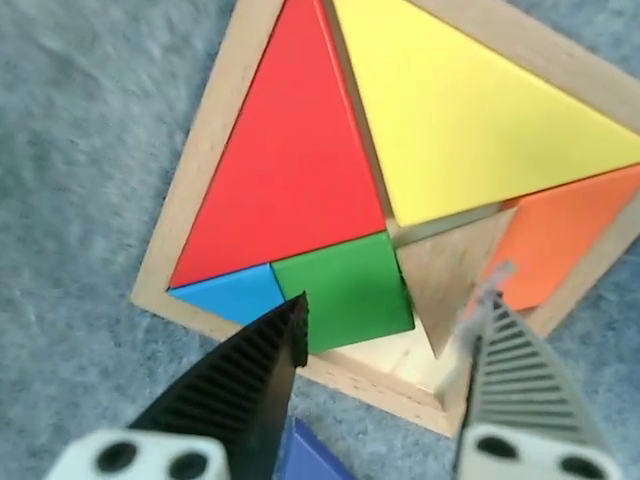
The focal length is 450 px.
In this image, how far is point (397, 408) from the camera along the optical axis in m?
0.155

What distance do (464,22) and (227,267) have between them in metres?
0.090

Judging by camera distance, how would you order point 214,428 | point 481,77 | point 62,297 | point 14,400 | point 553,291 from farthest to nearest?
point 14,400 → point 62,297 → point 553,291 → point 481,77 → point 214,428

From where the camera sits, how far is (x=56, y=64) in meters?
0.124

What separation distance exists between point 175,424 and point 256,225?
2.36 inches

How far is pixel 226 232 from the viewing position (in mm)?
130

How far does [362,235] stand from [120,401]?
0.118 m

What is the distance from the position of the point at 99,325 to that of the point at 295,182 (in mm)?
92

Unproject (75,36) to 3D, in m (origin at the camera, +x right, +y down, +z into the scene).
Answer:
(-0.065, -0.054, 0.120)

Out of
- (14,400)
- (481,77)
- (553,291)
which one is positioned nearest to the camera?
(481,77)

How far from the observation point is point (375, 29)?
4.17 inches

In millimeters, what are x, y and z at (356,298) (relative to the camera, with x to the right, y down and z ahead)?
(11, 17, 135)

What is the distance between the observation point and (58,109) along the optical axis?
0.422ft

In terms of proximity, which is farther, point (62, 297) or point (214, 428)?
point (62, 297)

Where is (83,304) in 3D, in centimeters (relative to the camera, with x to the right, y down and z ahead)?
(-8.1, 2.2, 15.6)

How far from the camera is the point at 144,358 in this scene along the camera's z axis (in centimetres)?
16.4

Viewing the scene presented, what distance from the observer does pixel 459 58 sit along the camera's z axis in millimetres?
107

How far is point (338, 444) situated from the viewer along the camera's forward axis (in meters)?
0.176

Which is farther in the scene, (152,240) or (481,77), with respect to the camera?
(152,240)

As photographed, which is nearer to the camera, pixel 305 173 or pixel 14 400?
pixel 305 173

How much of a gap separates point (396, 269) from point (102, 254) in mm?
94

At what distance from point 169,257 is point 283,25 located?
0.072 metres

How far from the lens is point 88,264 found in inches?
5.87
